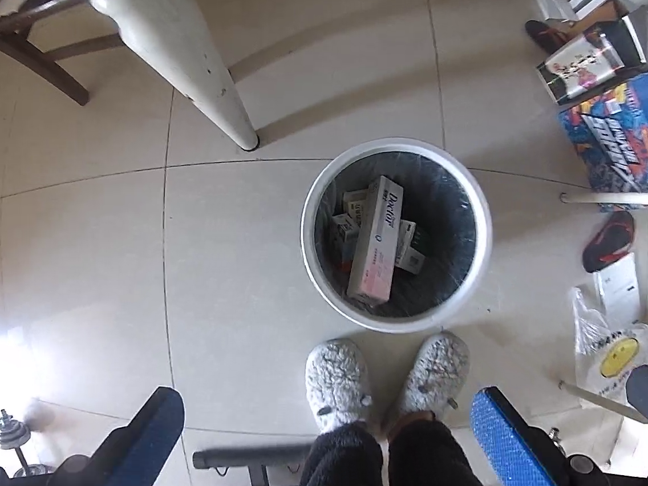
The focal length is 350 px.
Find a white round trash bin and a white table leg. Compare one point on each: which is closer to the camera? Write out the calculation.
White round trash bin: pixel (441, 197), depth ≈ 48.5 cm
White table leg: pixel (153, 22), depth ≈ 19.3 cm
Compare the depths: 19.3 < 48.5
Answer: white table leg
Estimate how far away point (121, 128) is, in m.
0.64
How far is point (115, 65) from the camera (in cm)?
61.9
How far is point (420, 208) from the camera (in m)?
0.55
